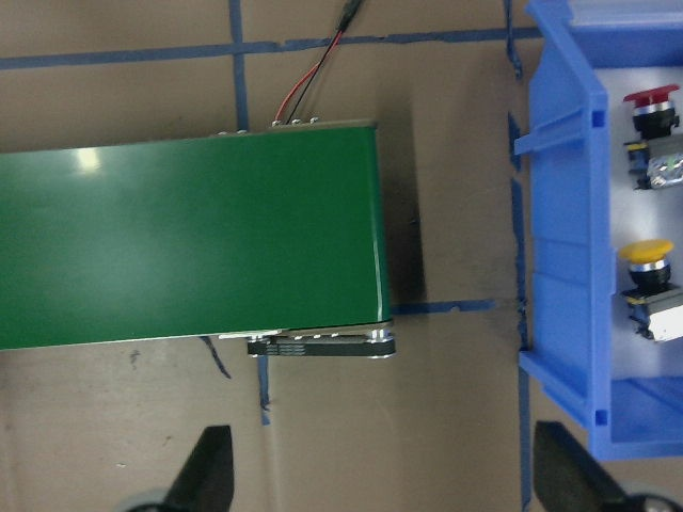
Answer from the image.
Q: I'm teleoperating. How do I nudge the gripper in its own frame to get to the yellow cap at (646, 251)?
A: It's 22.4 cm to the right, 3.6 cm up and 23.4 cm forward in the gripper's frame.
